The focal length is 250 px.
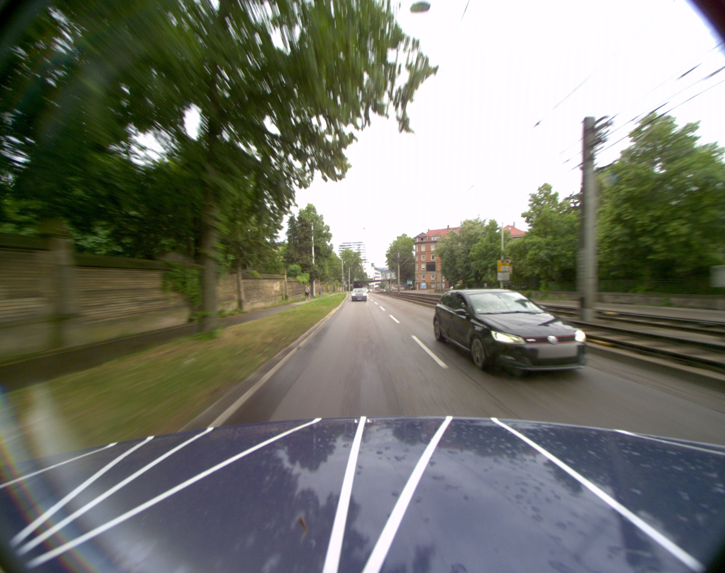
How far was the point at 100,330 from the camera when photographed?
7146 mm

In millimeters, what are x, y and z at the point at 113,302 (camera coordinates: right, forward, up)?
(-7465, 7591, -400)

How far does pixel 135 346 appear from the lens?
7.28 meters

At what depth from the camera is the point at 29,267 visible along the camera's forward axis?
571 cm

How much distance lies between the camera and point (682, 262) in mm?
16604

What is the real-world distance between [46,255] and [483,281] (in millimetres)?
56862

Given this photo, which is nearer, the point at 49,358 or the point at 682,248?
the point at 49,358

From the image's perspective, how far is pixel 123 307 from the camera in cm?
790

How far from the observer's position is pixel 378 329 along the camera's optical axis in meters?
10.3

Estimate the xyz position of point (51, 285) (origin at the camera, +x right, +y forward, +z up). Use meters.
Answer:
(-7.38, 6.02, 0.09)

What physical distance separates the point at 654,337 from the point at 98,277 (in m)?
15.7

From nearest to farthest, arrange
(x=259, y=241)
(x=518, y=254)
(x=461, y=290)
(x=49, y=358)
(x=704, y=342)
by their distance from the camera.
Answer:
(x=49, y=358) < (x=704, y=342) < (x=259, y=241) < (x=518, y=254) < (x=461, y=290)

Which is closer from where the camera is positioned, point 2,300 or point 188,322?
point 2,300

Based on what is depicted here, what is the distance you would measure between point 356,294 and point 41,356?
23791 mm

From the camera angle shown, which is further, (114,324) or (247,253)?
(247,253)

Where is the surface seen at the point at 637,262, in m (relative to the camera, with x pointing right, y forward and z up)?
(21.57, 20.06, 2.07)

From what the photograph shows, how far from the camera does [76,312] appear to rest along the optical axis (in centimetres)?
643

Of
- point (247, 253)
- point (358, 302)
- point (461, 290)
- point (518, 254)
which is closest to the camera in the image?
point (247, 253)

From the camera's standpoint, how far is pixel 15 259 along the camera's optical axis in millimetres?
5482

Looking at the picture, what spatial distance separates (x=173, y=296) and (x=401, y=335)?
887 cm

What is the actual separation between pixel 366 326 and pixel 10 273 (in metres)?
9.54

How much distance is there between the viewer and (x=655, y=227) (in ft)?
55.0

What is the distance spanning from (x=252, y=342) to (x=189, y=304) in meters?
5.93
